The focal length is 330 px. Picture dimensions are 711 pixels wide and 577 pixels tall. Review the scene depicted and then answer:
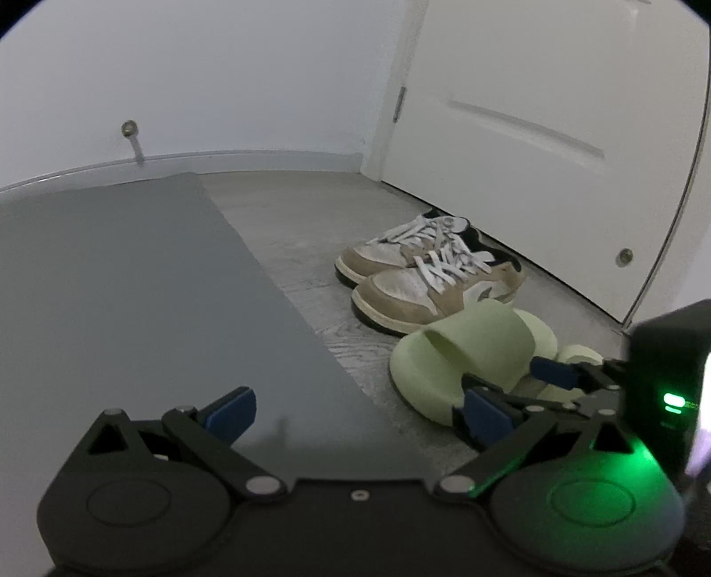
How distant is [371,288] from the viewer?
0.343m

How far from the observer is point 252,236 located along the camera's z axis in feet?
1.573

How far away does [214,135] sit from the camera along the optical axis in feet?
2.228

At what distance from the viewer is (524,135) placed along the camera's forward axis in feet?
1.936

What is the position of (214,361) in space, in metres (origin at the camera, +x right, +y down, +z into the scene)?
(-0.124, 0.050, 0.257)

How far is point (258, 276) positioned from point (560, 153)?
61.5cm

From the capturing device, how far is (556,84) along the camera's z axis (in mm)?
494

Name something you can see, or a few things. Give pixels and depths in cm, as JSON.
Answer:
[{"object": "grey mat", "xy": [111, 289], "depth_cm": 29.1}, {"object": "white door", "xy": [556, 133], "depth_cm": 53.4}, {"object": "grey wood floor", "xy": [311, 231], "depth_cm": 54.4}]

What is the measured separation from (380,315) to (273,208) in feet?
1.219

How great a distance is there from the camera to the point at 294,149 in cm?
84.2

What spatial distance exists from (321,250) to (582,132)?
56.2 cm

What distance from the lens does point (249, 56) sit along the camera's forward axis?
0.599 metres

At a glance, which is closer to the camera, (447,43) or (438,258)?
(438,258)

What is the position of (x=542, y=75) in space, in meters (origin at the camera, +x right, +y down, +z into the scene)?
(0.387, -0.486, 0.509)

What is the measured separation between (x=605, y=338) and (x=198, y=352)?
0.600 meters

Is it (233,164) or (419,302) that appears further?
(233,164)

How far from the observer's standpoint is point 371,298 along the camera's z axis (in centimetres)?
33.9

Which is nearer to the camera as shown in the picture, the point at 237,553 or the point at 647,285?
the point at 237,553
